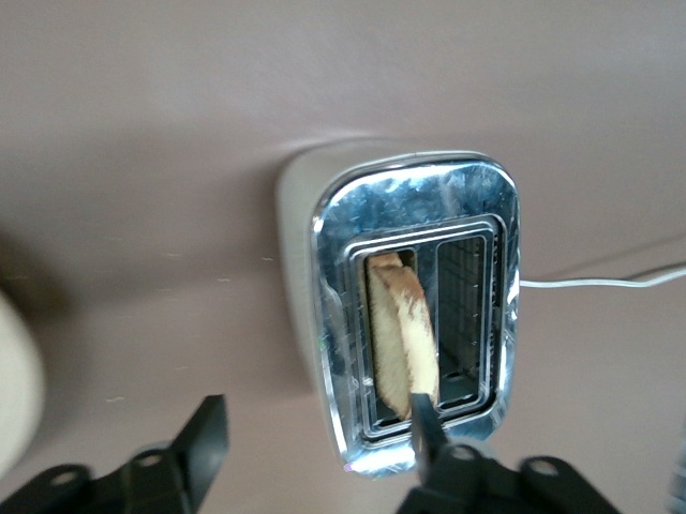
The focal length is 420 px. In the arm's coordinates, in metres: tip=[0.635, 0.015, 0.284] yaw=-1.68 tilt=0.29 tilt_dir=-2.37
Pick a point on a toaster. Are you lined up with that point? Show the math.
Toaster: pixel (418, 202)
Where the gripper would land: (268, 237)
Error right in the image: about 0.085 m
Error up in the image: about 0.061 m
Image right, in the arm's axes = (cos(yaw), sin(yaw)) = (cos(-1.68), sin(-1.68)) = (-0.109, -0.994)
Image up, in the arm's axes = (-sin(yaw), cos(yaw)) = (0.994, -0.109)
Move = error right * image right + error up * image up = 0.085 * (-0.109, -0.994) + 0.061 * (0.994, -0.109) = (0.051, -0.091) m
Target = tip + move = (0.635, 0.015) + (0.051, -0.091) = (0.686, -0.076) m
Length of the move = sqrt(0.051^2 + (-0.091)^2) = 0.104 m
Lined up (within 0.02 m)? 0.104 >= 0.02, so no
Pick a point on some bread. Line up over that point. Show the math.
Bread: pixel (401, 337)
Where the gripper would land: (268, 237)
Error right in the image: about 0.069 m
Error up in the image: about -0.023 m
Image right, in the arm's axes = (cos(yaw), sin(yaw)) = (cos(-1.68), sin(-1.68)) = (-0.109, -0.994)
Image up, in the arm's axes = (-sin(yaw), cos(yaw)) = (0.994, -0.109)
Move = error right * image right + error up * image up = 0.069 * (-0.109, -0.994) + (-0.023) * (0.994, -0.109) = (-0.030, -0.066) m
Target = tip + move = (0.635, 0.015) + (-0.030, -0.066) = (0.605, -0.051) m
Length of the move = sqrt((-0.030)^2 + (-0.066)^2) = 0.072 m
Lined up before the move (within 0.02 m)? 0.072 >= 0.02, so no
